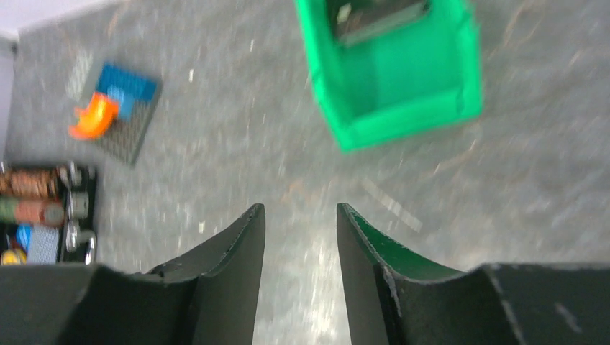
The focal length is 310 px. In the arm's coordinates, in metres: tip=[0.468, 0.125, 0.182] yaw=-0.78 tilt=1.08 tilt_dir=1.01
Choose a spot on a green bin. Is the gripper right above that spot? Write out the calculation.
Green bin: at (397, 83)
Spot straight below the gripper: (371, 215)
Gap right in the image ≈ 0.033 m
Gap up in the image ≈ 0.128 m
Image right, in the arm's axes = (cos(yaw), sin(yaw)) = (cos(-0.78), sin(-0.78)) = (0.711, -0.703)
Image up, in the arm's axes = (-sin(yaw), cos(yaw)) = (0.703, 0.711)
Move = gap right · image right + gap up · image up = 0.033 · (0.711, -0.703) + 0.128 · (0.703, 0.711) = (0.113, 0.068) m
Target = tip + move = (0.468, 0.125) + (0.113, 0.068) = (0.581, 0.193) m
Length of the move = √(0.113² + 0.068²) = 0.132 m
Lined up (within 0.02 m)? 0.132 ≥ 0.02, so no
